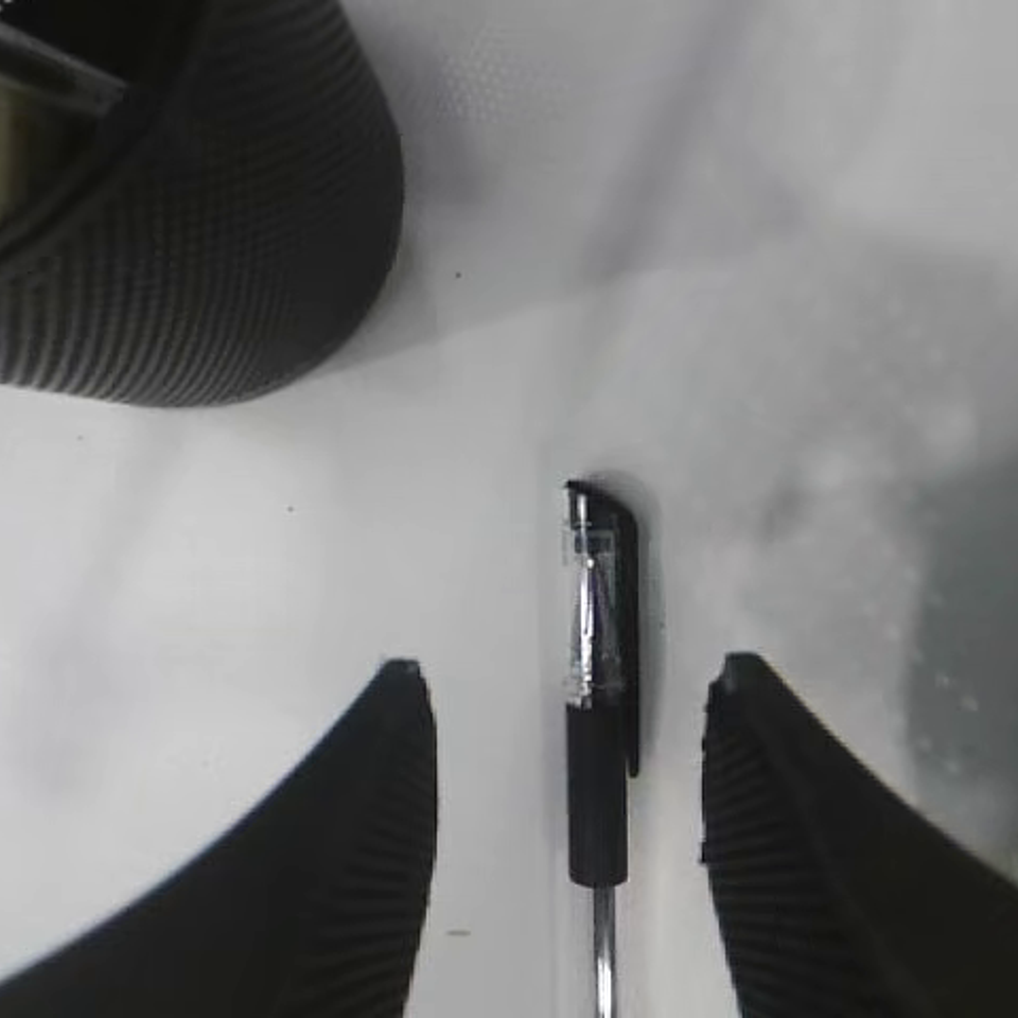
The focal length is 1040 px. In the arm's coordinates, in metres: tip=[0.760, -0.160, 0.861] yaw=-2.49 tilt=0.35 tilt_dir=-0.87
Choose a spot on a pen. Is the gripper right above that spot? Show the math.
Pen: pixel (601, 529)
Spot straight below the gripper: (564, 585)
Offset right in the image ≈ 0.006 m
Offset up in the image ≈ 0.010 m
Image right, in the arm's axes = (cos(yaw), sin(yaw)) = (cos(-2.49), sin(-2.49)) = (-0.795, -0.606)
Image up, in the arm's axes = (-sin(yaw), cos(yaw)) = (0.606, -0.795)
Move = offset right * image right + offset up * image up = 0.006 * (-0.795, -0.606) + 0.010 * (0.606, -0.795) = (0.001, -0.012) m
Goal = tip + move = (0.760, -0.160) + (0.001, -0.012) = (0.761, -0.172) m
Length of the move = sqrt(0.001^2 + (-0.012)^2) = 0.012 m
Lined up (within 0.02 m)? 0.012 < 0.02, so yes
